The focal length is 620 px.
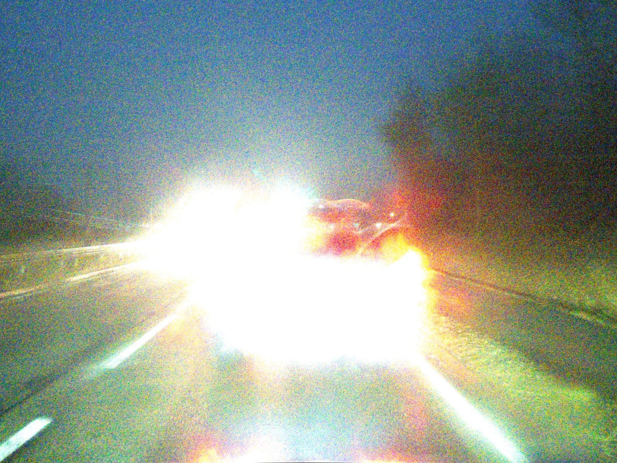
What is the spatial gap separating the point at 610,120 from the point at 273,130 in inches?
630

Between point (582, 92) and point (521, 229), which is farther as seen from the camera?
point (521, 229)

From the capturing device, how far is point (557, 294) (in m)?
15.1

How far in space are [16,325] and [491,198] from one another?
70.5 ft

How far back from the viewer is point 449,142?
33.8 m

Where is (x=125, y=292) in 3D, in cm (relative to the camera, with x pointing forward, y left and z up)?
(1419, 418, -133)

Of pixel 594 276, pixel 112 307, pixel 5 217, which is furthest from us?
pixel 5 217

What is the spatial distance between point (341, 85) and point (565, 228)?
16.1m

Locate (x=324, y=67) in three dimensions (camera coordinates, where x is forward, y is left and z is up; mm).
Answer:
(5692, -150, 1432)

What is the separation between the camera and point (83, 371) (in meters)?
6.67

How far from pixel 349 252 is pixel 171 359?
2.78 m

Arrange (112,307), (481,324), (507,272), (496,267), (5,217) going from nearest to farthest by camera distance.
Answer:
(481,324) → (112,307) → (507,272) → (496,267) → (5,217)

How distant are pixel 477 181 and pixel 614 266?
13144 mm

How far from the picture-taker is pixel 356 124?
5.77 meters

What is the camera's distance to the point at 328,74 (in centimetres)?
568

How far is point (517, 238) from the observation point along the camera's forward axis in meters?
23.3

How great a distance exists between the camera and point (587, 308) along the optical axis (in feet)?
42.4

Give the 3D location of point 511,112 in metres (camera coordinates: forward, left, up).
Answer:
(28.16, -9.19, 5.14)

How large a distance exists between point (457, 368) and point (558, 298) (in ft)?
27.9

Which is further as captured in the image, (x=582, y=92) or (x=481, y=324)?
(x=582, y=92)

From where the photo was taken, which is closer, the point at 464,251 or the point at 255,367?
the point at 255,367

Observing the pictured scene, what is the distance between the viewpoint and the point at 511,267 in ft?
66.0

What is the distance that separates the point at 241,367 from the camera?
5699 millimetres
